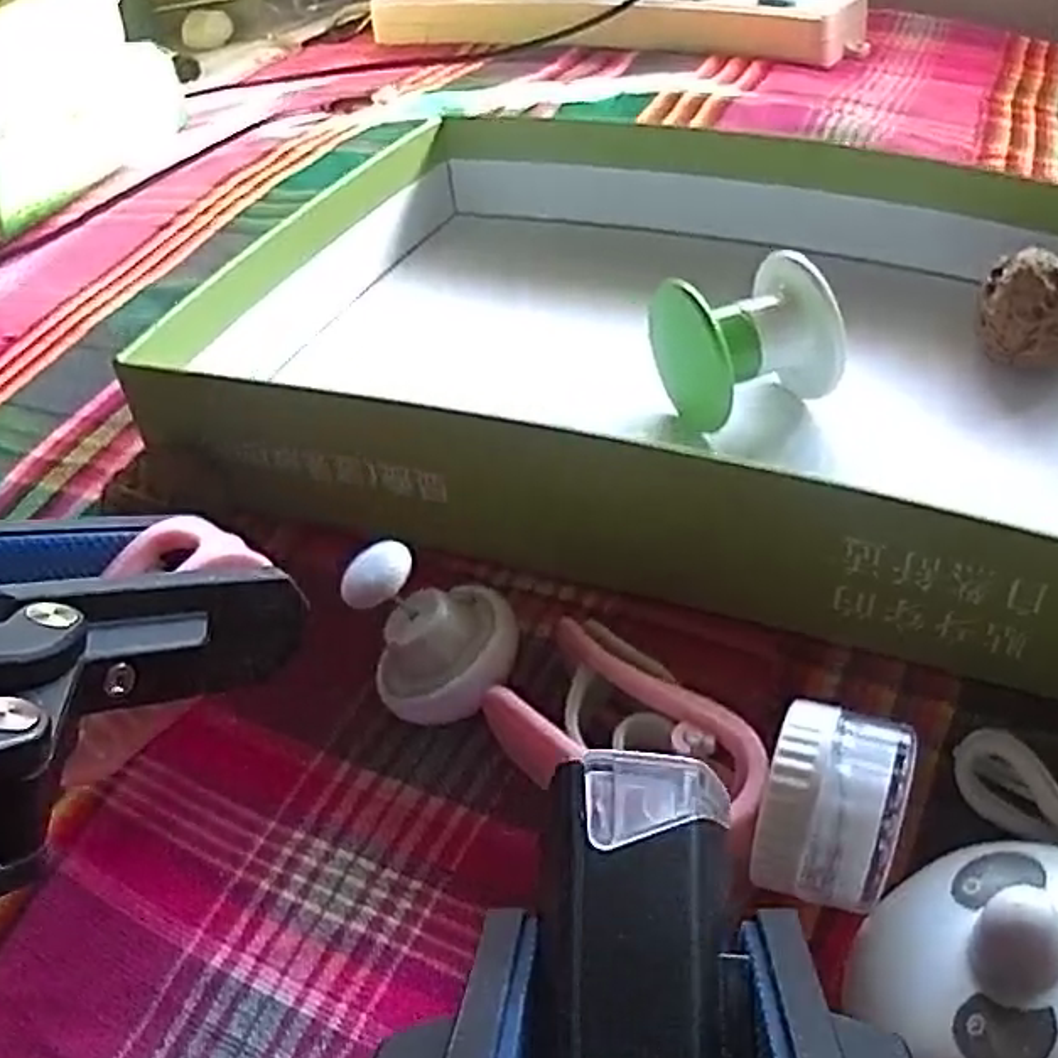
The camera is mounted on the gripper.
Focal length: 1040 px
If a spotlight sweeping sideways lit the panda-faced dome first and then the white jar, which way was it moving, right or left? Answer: Left.
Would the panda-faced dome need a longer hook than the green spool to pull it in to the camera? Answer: No.
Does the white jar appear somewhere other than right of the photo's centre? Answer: No.
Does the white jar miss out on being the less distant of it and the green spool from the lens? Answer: No.
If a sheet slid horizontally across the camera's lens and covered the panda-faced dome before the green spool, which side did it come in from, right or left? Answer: Right.
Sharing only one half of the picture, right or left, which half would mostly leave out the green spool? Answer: Left.
